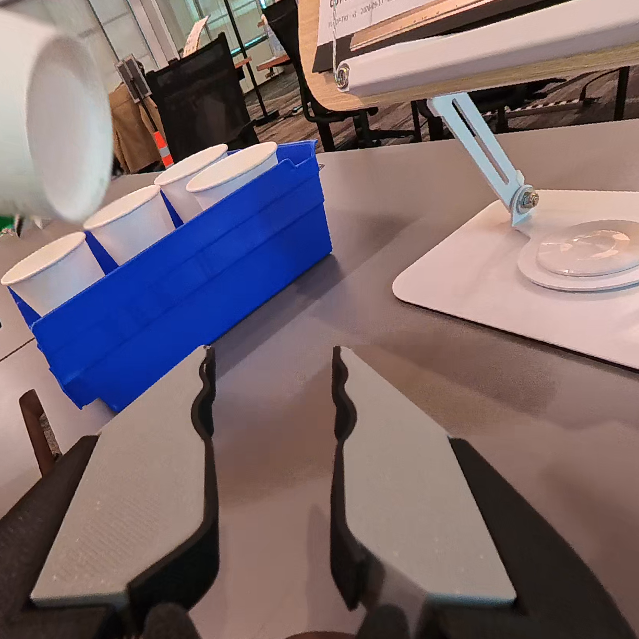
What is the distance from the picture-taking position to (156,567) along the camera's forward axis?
5.7 centimetres

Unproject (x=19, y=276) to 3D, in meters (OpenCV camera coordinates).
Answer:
(-0.272, -0.037, 0.363)

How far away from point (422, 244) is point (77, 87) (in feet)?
0.98

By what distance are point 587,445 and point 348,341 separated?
0.16 meters

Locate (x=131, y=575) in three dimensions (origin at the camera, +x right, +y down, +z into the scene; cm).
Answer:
(-2.9, 3.9, 5.6)

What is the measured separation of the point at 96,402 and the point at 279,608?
0.28 metres

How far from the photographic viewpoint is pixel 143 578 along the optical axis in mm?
56

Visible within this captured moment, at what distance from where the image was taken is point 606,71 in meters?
2.92

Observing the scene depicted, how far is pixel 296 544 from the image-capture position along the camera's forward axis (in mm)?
194

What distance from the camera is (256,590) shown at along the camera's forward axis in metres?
0.18

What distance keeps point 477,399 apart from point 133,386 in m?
0.26

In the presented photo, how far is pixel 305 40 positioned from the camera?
0.32 m

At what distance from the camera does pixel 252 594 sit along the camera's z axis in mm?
178

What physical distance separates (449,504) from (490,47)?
0.19 meters

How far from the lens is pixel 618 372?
0.745 ft

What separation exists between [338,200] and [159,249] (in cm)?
30.1

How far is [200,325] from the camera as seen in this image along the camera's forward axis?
36.6 cm

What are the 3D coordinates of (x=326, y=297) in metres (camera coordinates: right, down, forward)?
(0.004, -0.015, 0.383)
